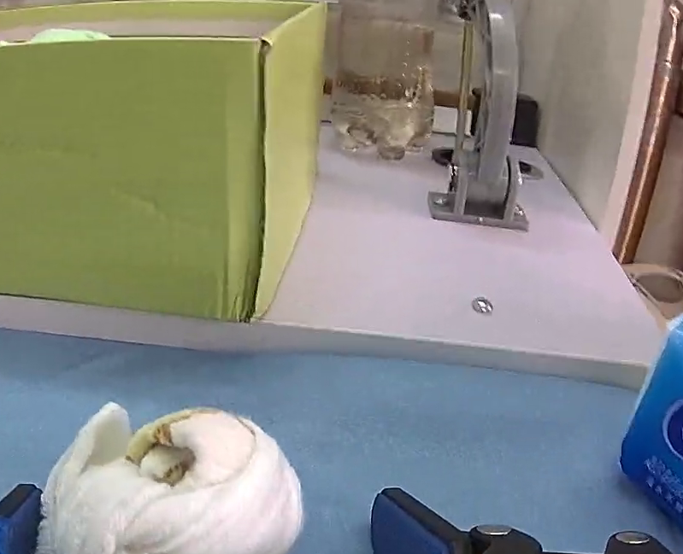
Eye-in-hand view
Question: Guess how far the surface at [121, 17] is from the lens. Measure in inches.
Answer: 12.0 inches

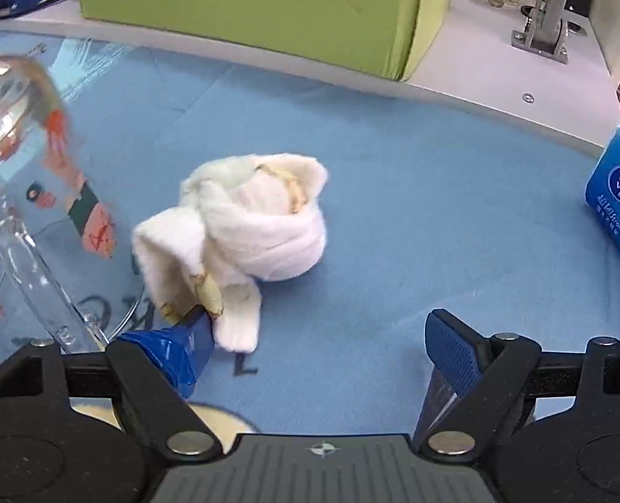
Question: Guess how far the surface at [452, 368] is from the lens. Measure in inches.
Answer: 4.3 inches

